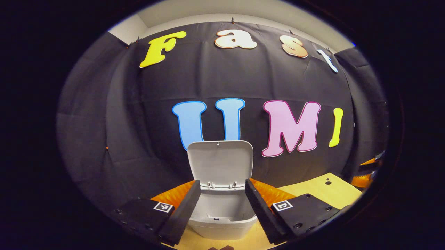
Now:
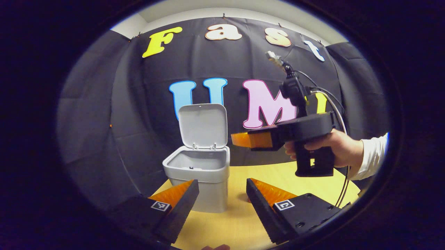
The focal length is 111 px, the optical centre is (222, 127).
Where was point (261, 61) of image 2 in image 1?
[282, 76]
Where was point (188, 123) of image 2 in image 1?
[203, 162]
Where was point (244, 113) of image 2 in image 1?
[263, 139]
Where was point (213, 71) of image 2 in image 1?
[227, 89]
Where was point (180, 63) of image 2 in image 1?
[185, 76]
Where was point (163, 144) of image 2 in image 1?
[168, 172]
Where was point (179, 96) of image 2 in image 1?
[185, 120]
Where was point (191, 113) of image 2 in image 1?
[206, 152]
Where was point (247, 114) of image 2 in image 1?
[267, 141]
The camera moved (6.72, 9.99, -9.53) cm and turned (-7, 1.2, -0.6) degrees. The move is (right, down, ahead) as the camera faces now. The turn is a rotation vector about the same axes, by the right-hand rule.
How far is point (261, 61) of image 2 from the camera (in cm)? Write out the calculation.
In image 1: (282, 76)
Lens distortion: too large to triangulate
Depth ≈ 52.1 cm
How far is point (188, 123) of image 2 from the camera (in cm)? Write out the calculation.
In image 1: (203, 162)
Lens distortion: too large to triangulate
Depth ≈ 43.1 cm
